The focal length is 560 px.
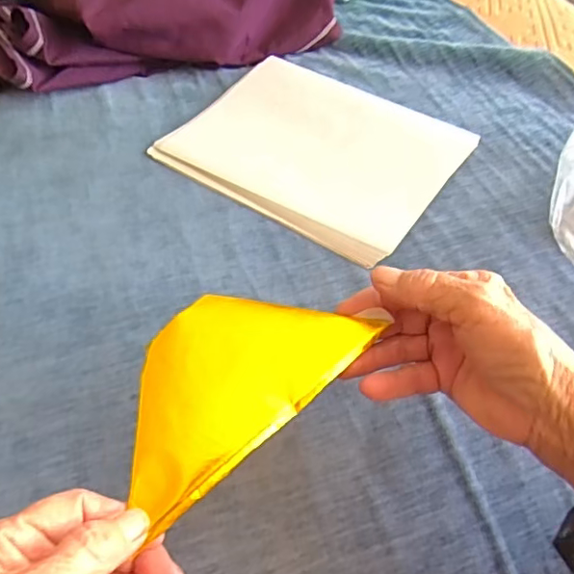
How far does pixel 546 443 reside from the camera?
10.68 inches

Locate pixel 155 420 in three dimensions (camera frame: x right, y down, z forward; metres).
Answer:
(-0.067, 0.068, 0.284)

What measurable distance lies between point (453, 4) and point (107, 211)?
1.656 ft

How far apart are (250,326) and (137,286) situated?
158 mm

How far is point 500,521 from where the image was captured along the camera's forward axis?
31.9 cm

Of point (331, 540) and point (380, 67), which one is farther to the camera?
point (380, 67)

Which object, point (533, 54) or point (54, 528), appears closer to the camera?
point (54, 528)

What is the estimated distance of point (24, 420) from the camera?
1.181ft

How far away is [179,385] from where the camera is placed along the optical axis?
0.956ft

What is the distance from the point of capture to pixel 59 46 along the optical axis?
0.588 m

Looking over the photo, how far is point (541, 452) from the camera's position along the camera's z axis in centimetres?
27.7

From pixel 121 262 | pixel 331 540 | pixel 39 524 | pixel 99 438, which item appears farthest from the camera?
pixel 121 262

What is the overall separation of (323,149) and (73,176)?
0.762 feet

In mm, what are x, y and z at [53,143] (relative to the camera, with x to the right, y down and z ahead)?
(-228, -141, 544)

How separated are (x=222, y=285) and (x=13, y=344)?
0.511 feet

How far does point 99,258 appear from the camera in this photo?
450 millimetres

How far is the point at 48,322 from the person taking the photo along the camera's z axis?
0.409 metres

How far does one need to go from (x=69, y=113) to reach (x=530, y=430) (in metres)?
0.521

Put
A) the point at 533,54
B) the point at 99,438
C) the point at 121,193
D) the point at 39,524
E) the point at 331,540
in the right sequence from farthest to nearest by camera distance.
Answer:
the point at 533,54 > the point at 121,193 > the point at 99,438 > the point at 331,540 > the point at 39,524

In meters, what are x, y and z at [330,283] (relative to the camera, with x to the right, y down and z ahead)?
(0.034, -0.003, 0.437)

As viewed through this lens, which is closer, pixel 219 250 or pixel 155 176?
pixel 219 250

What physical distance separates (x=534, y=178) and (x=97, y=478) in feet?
1.433

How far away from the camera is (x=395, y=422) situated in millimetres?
357
